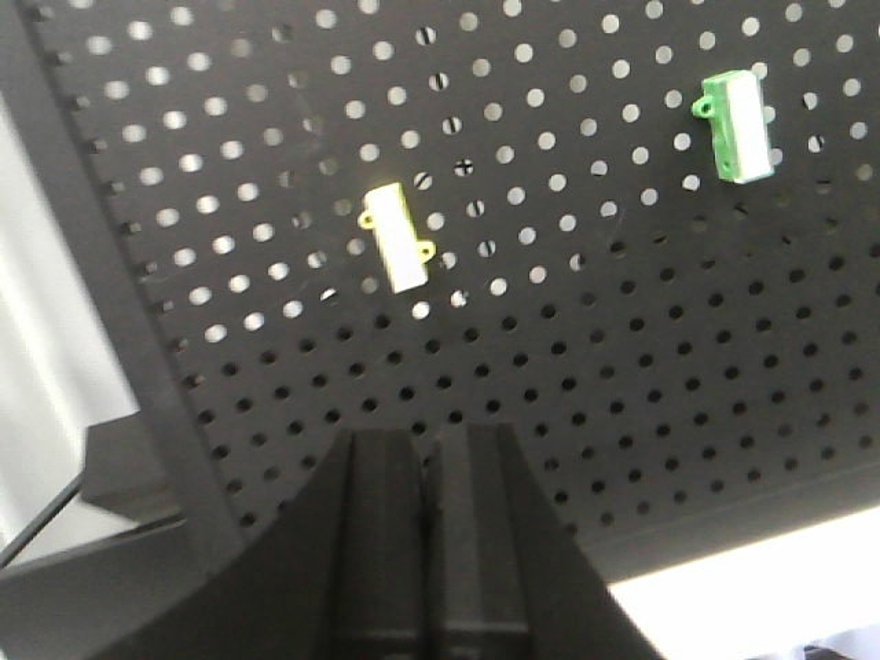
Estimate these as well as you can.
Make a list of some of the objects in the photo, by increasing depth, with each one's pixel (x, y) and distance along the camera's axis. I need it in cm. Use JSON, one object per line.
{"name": "yellow plastic holder", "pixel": [387, 213], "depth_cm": 23.8}
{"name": "black perforated metal panel", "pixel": [421, 216], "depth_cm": 25.3}

